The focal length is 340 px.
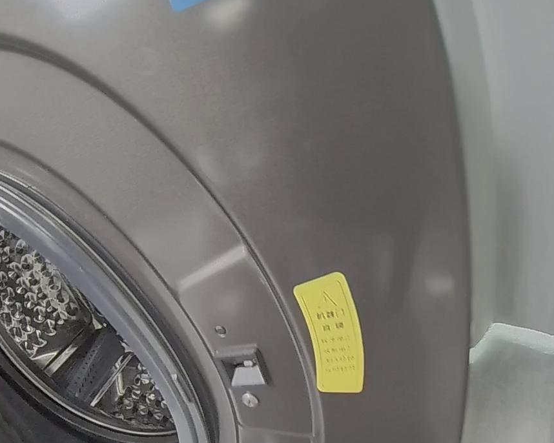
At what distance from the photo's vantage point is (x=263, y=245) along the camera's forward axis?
11.7 cm

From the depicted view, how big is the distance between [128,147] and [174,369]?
10.4cm

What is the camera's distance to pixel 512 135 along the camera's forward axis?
59.9 centimetres

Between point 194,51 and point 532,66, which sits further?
point 532,66

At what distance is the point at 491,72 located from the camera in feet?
1.921

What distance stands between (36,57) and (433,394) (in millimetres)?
209

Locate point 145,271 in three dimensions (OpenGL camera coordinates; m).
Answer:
(-0.057, -0.020, -0.140)

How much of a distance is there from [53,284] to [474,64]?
839 mm

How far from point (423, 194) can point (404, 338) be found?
0.175 feet

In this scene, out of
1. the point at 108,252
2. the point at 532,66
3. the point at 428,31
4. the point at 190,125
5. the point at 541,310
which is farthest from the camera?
the point at 541,310

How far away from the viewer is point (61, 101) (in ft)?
0.380

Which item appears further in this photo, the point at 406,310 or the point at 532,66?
the point at 532,66

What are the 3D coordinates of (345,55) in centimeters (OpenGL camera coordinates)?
(1.9, 4.8, -9.4)

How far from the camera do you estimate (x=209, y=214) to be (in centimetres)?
11.9

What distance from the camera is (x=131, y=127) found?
11.4 cm

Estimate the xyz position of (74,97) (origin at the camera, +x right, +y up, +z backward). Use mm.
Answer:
(-73, 50, -114)

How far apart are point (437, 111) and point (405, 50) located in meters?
0.019

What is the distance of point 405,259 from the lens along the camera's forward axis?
107mm

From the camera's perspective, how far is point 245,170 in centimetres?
11.0

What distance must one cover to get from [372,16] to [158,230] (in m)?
0.102

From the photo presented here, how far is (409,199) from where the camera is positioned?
0.102 meters

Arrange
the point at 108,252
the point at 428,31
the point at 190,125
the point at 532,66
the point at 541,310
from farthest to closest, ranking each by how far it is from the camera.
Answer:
the point at 541,310
the point at 532,66
the point at 108,252
the point at 190,125
the point at 428,31

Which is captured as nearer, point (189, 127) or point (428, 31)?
point (428, 31)
